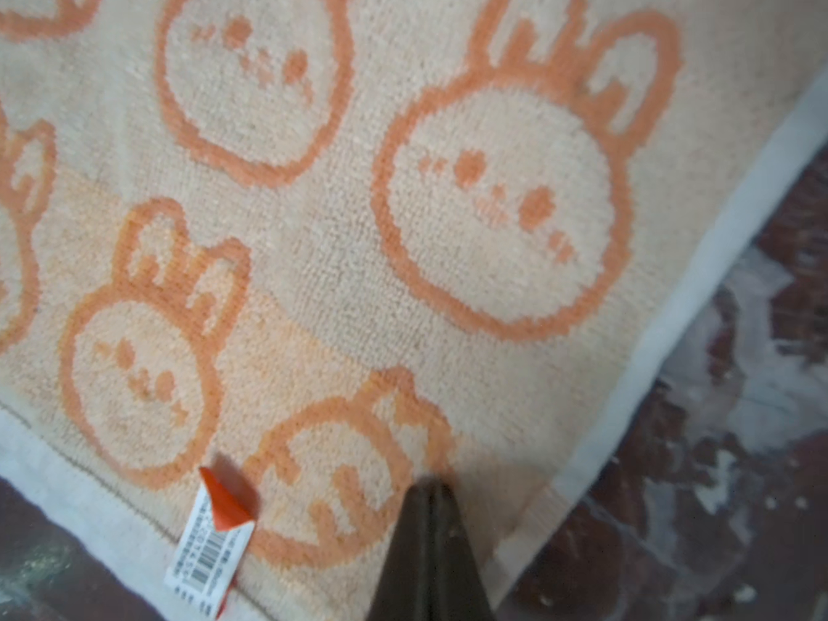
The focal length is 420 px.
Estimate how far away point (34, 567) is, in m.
0.132
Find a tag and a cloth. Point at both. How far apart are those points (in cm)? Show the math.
Tag: at (219, 529), depth: about 10.1 cm
Cloth: at (297, 174), depth: about 9.2 cm
Offset across the image: about 8.2 cm
Depth offset = 10.1 - 9.2 = 0.9 cm
Total distance = sqrt(offset across the image^2 + depth offset^2) = sqrt(8.2^2 + 0.9^2) = 8.2 cm
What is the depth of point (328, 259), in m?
0.092
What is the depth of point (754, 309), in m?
0.080
